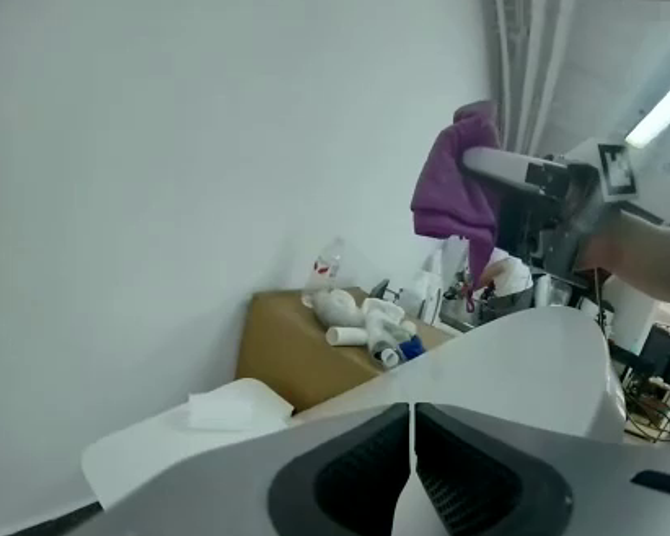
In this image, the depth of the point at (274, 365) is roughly 0.596 m.
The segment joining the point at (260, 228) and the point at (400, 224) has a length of 0.807 m.
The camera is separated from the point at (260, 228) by 0.626 m.
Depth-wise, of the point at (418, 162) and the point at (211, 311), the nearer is the point at (211, 311).
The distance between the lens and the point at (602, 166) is 0.131 m.
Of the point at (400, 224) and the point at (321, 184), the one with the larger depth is the point at (400, 224).
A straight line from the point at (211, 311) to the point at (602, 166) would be 0.731 m long.
